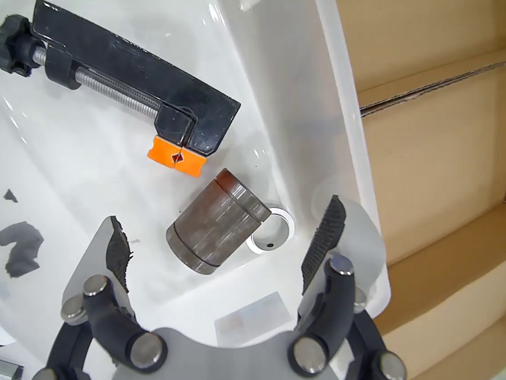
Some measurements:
<question>real length of the grey metal cylinder in millimeters? Digits only.</question>
<answer>70</answer>
<question>I need the width of the grey metal cylinder. Measure in millimeters. Digits only.</question>
<answer>49</answer>
<question>What is the distance between the camera and the grey metal cylinder in millimeters? Digits only.</question>
<answer>153</answer>
